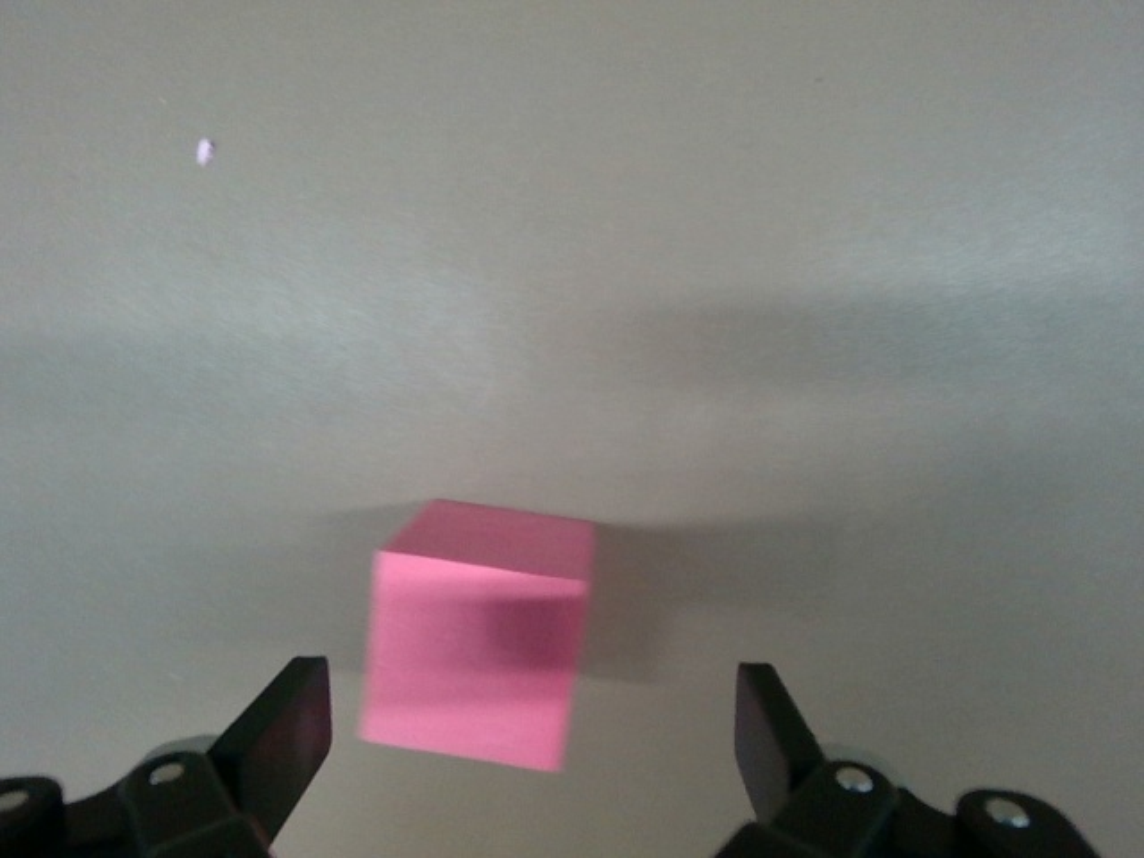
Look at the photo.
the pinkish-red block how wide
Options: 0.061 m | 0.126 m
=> 0.061 m
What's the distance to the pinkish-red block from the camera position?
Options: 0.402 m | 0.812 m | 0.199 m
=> 0.199 m
